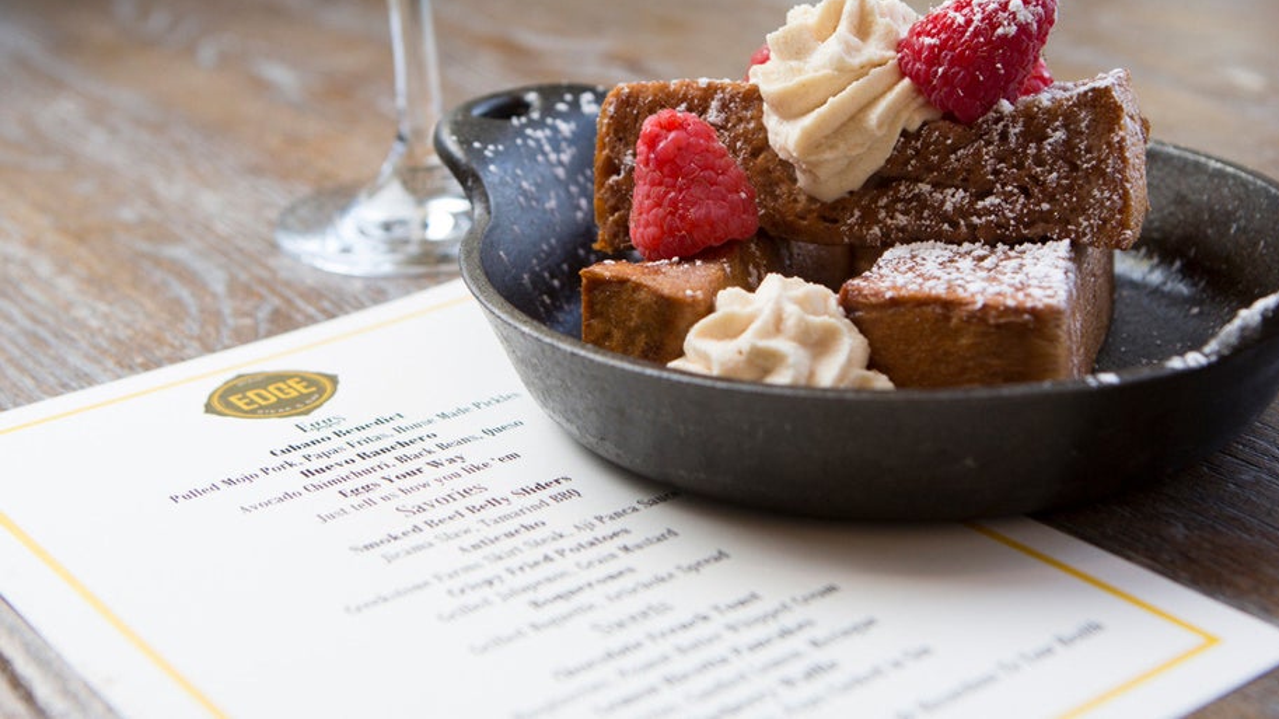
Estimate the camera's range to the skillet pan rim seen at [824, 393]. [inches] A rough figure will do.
16in
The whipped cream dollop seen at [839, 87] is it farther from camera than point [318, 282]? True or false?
false
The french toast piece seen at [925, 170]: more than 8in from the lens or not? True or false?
true
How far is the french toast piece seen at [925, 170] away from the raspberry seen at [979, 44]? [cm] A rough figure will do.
3cm
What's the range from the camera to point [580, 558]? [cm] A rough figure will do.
42cm
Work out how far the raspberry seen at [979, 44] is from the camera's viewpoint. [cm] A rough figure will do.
47cm
